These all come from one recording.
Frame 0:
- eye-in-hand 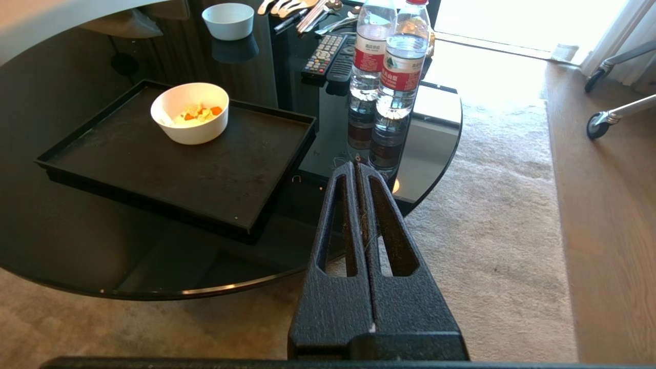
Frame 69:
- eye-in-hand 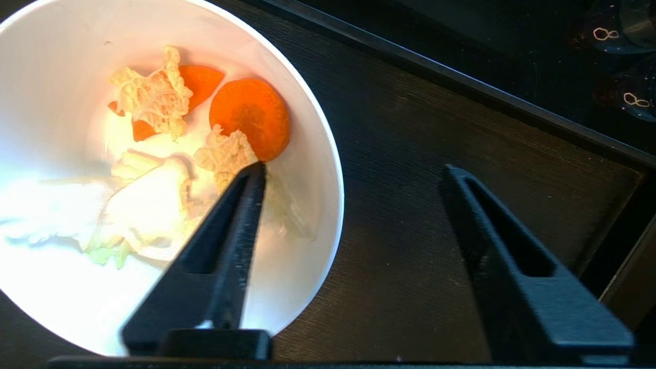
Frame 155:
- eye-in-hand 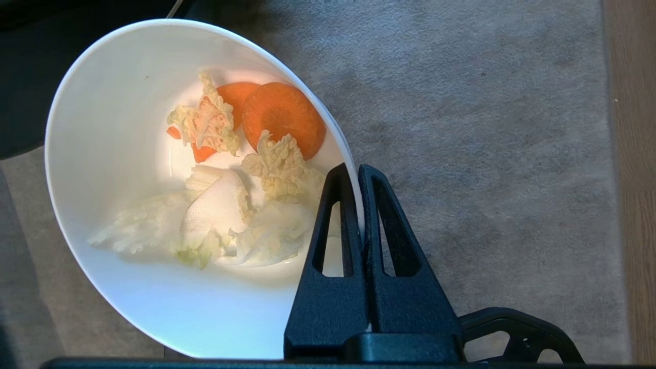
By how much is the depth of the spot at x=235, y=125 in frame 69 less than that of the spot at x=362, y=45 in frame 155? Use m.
0.57 m.

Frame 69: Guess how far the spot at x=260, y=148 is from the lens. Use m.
Approx. 0.13 m.

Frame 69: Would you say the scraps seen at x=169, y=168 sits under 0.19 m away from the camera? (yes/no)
Yes.

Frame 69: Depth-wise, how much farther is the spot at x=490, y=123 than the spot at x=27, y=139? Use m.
Approx. 0.03 m.

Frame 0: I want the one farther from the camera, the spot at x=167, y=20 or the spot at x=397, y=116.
The spot at x=167, y=20.

